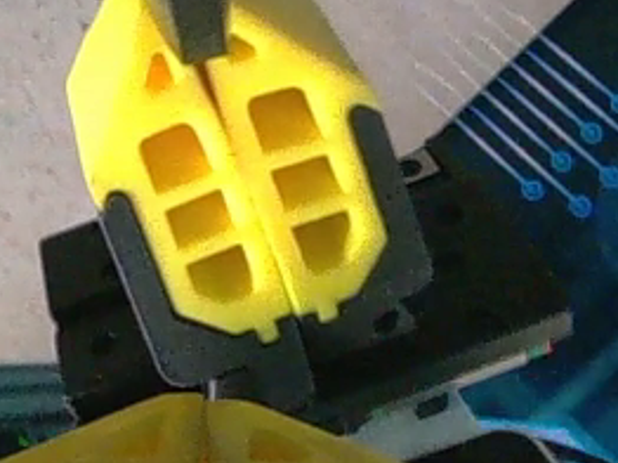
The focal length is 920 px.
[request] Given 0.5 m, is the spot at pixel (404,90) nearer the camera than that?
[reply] nope
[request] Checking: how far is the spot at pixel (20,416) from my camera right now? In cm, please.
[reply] Its depth is about 61.6 cm.
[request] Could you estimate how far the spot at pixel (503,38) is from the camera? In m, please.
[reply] Roughly 0.769 m.
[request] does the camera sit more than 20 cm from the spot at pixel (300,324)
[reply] nope
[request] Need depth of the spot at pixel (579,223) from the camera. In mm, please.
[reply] The spot at pixel (579,223) sits about 856 mm away.
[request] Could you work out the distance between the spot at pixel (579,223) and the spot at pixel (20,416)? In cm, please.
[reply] ~51.1 cm
